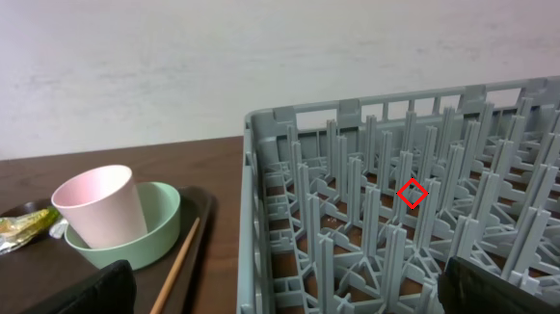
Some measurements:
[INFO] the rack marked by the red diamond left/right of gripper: Right
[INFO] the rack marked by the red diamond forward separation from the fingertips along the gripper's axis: 25.2 cm
